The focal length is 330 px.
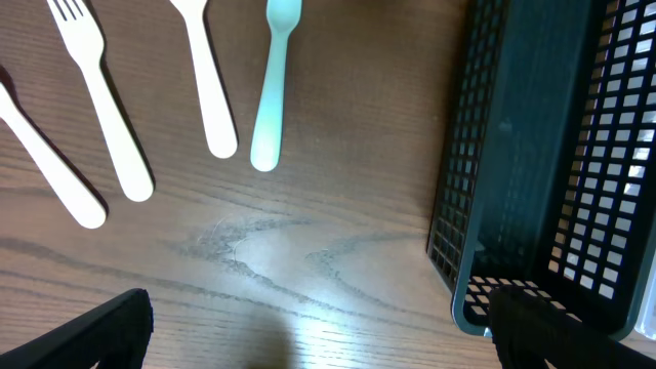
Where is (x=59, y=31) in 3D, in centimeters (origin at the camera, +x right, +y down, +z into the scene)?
(-19.8, -11.2, 24.1)

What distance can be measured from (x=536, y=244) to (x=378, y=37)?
0.744ft

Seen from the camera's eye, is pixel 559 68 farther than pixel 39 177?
Yes

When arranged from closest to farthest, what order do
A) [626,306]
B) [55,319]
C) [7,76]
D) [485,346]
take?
[626,306]
[7,76]
[55,319]
[485,346]

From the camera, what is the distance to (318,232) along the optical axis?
281mm

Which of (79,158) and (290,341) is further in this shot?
(290,341)

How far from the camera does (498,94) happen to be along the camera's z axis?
7.69 inches

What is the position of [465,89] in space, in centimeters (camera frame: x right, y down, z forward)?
(10.0, -7.1, 24.7)

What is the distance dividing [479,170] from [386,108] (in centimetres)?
9.6

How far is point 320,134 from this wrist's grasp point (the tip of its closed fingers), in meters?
0.19

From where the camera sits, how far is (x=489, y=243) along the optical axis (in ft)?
0.96

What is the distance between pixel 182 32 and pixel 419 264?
0.27 meters

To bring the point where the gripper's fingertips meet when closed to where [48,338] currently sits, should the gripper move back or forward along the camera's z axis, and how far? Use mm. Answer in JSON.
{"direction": "back", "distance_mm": 31}

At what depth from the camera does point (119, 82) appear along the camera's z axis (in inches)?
9.83

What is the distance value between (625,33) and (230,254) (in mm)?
344

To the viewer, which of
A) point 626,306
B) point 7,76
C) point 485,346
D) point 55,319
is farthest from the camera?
point 485,346

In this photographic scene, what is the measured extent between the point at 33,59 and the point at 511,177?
387 millimetres

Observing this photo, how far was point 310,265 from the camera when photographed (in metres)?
0.28

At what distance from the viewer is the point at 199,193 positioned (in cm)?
26.7

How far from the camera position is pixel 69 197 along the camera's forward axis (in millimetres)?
256

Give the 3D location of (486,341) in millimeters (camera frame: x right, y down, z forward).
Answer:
(146, 148, 311)

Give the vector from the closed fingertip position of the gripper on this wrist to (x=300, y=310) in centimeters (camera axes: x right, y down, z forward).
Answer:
(-2.5, 7.5, 19.5)

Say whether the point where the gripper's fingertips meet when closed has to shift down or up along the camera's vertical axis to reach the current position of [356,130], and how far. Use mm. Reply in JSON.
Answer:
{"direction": "up", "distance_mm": 78}

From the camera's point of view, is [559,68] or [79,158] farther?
[559,68]

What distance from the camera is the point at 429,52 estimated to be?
26.7 centimetres

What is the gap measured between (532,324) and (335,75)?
0.23 meters

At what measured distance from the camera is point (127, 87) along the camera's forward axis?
251 mm
